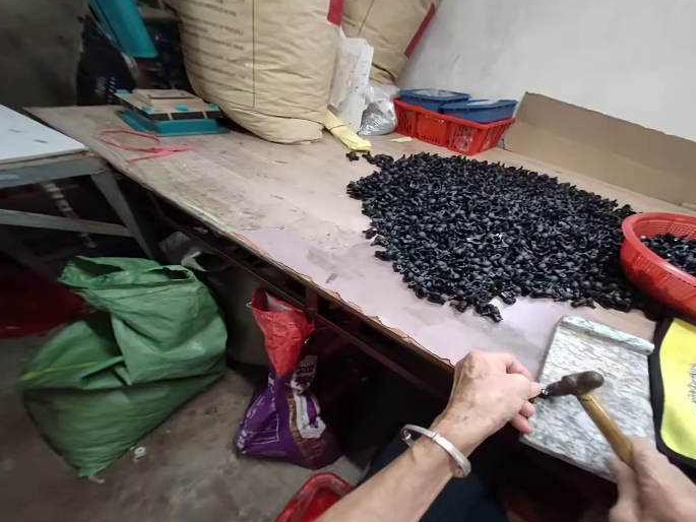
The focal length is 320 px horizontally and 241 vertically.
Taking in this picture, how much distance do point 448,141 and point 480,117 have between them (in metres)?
0.129

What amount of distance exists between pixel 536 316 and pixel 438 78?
108.8 cm

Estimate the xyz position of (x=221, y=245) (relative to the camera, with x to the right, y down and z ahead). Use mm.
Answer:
(-246, -35, 715)

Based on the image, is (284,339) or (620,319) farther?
(284,339)

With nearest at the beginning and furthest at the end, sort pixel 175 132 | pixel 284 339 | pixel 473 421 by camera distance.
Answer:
1. pixel 473 421
2. pixel 284 339
3. pixel 175 132

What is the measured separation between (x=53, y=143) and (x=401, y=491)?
90.5cm

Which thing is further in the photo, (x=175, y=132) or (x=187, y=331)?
(x=175, y=132)

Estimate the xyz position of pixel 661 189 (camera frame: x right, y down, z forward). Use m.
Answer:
(0.886, -0.275, 0.796)

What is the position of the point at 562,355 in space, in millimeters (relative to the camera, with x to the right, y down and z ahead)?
(242, 141, 313)

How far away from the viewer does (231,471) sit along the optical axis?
819 mm

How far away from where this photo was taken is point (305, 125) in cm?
87.5

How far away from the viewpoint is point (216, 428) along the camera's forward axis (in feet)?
3.075

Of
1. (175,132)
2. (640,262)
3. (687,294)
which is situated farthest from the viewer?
(175,132)

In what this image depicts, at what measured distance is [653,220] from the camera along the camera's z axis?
1.587 ft

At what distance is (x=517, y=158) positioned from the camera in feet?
3.097

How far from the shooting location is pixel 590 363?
0.993ft

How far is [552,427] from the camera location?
0.242m

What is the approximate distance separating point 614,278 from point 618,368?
228 mm

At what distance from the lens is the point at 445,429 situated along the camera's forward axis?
210mm

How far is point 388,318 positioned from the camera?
37.5 centimetres

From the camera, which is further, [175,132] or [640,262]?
[175,132]

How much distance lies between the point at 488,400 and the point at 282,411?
26.83 inches

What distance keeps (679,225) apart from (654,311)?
25.4 cm
